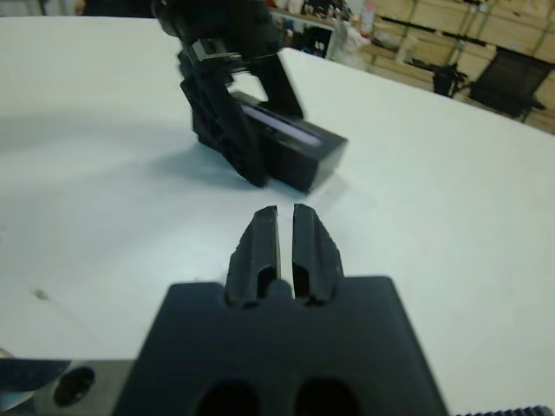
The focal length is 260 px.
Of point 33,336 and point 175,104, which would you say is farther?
point 175,104

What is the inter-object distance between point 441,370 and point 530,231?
0.15 metres

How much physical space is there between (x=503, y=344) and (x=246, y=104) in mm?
214

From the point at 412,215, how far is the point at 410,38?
322.9 cm

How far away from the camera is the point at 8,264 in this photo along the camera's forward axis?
0.321 feet

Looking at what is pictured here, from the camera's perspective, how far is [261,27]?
16.5 centimetres

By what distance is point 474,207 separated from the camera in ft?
0.62

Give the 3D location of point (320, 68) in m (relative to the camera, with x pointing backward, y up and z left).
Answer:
(-0.461, 0.275, -0.060)

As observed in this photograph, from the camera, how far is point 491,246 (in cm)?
15.9

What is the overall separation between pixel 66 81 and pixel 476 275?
1.228ft

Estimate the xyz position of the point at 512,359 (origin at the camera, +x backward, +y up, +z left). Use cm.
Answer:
(-10.5, -5.7, -9.4)

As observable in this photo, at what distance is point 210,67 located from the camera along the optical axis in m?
0.15

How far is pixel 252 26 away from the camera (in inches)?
6.32

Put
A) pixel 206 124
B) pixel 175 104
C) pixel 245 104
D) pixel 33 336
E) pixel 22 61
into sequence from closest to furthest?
pixel 33 336 → pixel 206 124 → pixel 245 104 → pixel 175 104 → pixel 22 61

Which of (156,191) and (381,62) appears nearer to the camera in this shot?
(156,191)

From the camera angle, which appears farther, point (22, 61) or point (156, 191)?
point (22, 61)

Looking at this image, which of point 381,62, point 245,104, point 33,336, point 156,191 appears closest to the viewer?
point 33,336

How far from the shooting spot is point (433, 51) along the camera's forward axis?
2.50m

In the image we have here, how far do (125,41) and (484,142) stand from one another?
53.2 cm

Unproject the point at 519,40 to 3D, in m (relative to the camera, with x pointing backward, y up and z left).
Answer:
(-2.110, 1.565, -1.996)

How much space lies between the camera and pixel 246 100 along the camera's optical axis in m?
0.21

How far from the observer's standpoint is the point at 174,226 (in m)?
0.13

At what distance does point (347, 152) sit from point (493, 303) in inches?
5.96
